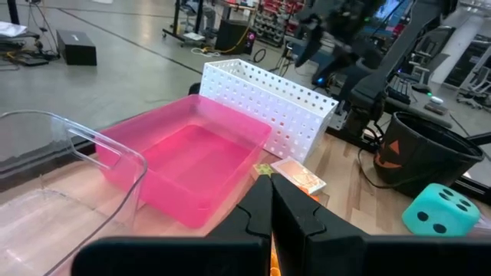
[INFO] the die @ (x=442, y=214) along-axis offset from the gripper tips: 9.3 in
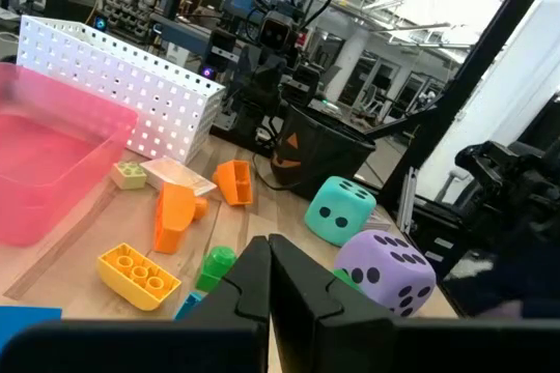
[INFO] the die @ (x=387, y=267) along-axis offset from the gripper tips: 7.9 in
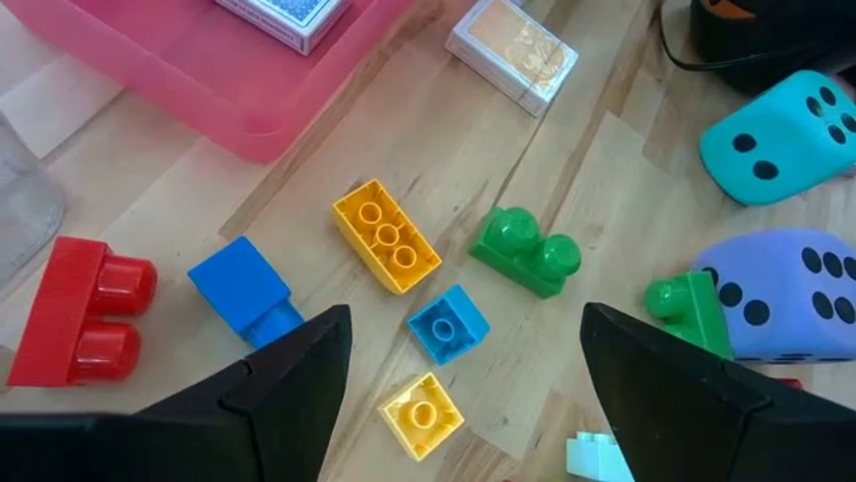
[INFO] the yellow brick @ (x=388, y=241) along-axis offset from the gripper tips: 5.7 in
